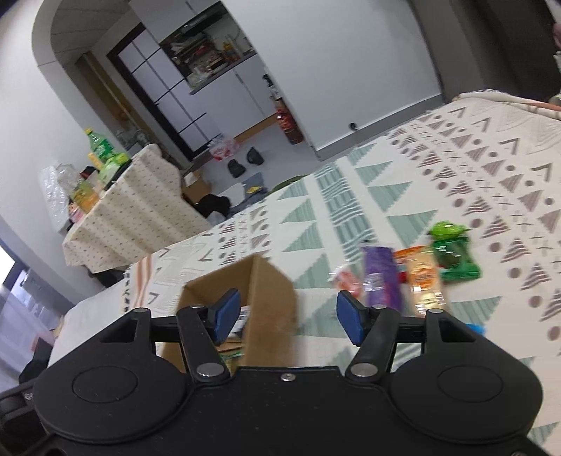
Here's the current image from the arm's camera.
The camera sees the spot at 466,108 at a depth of 41.7 centimeters.
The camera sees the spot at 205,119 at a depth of 281.8 centimeters.
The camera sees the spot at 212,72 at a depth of 216.3 centimeters.
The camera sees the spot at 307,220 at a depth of 48.4 centimeters.
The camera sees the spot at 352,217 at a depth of 42.3 centimeters.
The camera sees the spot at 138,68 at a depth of 226.9 centimeters.
